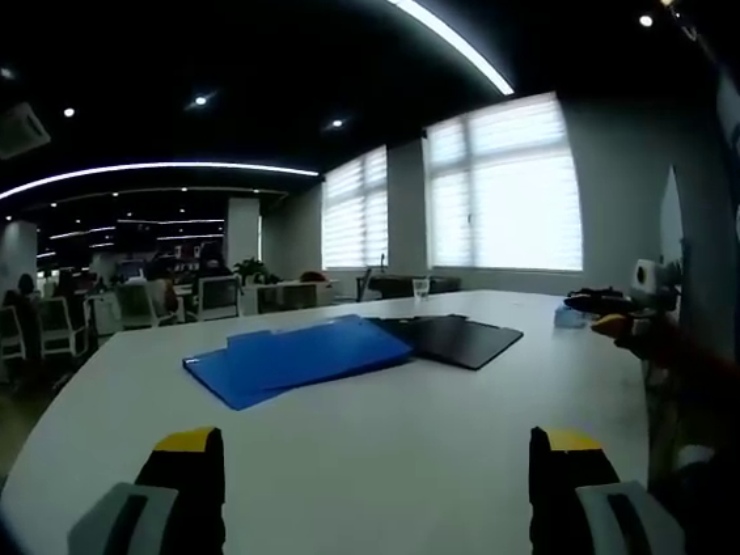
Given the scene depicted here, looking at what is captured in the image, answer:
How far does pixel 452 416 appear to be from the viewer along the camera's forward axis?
11.79 inches

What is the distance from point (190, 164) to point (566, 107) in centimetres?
496.1

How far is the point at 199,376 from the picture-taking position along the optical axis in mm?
394

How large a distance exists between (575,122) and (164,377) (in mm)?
3078

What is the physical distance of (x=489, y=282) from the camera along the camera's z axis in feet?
8.937

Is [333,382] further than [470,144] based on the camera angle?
No

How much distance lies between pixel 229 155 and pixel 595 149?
527.4 cm

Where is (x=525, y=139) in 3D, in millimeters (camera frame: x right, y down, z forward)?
(1508, -1412, 2175)

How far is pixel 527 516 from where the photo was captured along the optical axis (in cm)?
12.2

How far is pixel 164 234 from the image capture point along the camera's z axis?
5611 millimetres

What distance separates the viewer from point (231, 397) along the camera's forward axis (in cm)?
34.1

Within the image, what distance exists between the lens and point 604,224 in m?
1.655

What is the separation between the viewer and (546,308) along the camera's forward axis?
3.488 feet

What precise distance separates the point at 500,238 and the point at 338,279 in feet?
10.946

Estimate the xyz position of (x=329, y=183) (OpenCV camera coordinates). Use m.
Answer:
(-0.858, -1.974, 5.554)

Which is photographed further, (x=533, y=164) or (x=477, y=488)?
(x=533, y=164)

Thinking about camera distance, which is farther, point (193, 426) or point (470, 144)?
point (470, 144)
